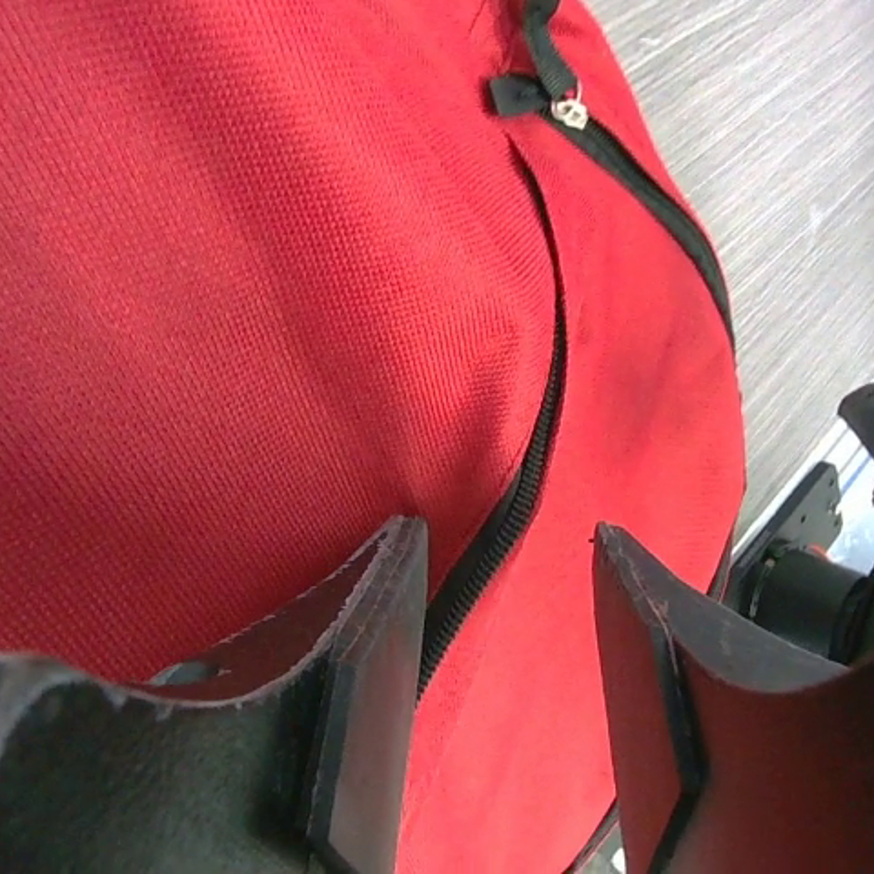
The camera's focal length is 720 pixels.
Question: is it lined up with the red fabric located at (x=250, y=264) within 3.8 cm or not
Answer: no

